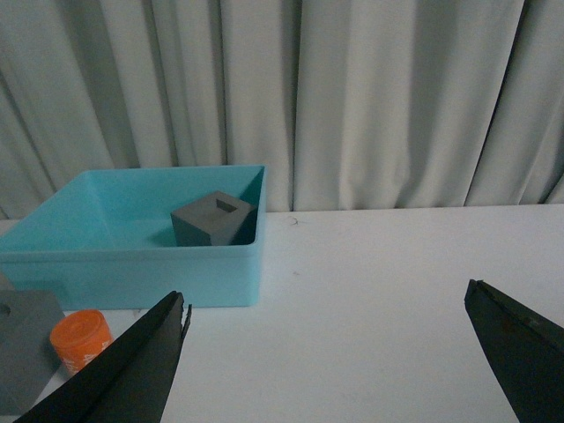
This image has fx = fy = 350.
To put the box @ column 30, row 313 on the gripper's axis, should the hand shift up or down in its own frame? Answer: down
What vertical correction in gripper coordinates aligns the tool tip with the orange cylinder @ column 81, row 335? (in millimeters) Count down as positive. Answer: 183
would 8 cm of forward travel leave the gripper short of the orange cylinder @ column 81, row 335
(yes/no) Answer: yes
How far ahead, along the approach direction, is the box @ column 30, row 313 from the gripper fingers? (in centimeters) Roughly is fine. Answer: 17
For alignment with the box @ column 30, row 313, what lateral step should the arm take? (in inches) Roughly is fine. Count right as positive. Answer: -10
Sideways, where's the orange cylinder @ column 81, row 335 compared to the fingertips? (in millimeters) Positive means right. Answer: -191
